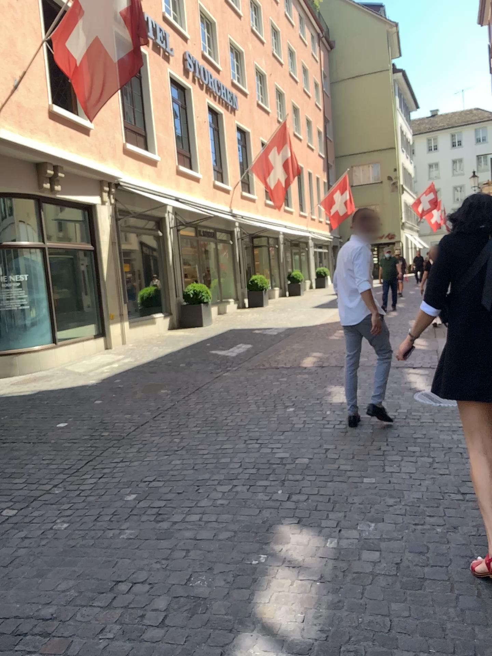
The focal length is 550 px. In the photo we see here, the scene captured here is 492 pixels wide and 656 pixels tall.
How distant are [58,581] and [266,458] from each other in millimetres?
1725

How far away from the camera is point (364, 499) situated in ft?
10.2

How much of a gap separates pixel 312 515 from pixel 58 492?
69.8 inches

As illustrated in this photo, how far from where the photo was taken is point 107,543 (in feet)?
9.39

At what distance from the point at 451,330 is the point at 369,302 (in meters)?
1.96

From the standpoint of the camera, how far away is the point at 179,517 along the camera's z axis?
307 centimetres

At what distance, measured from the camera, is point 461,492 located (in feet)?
10.4

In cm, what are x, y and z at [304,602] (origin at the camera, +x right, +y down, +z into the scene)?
(23, 111, 220)

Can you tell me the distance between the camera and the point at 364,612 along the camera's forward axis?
2131mm

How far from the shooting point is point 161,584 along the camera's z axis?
2406mm

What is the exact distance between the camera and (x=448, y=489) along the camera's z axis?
319 cm

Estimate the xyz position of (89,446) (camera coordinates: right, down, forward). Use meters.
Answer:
(-1.34, 1.02, 4.67)

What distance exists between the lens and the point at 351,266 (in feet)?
14.0

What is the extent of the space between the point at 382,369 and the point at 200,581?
8.15 ft

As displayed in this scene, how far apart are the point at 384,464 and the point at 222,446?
127 centimetres

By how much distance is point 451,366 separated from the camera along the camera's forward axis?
2.41m

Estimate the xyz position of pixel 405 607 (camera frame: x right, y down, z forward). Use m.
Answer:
(0.62, 1.10, 2.15)
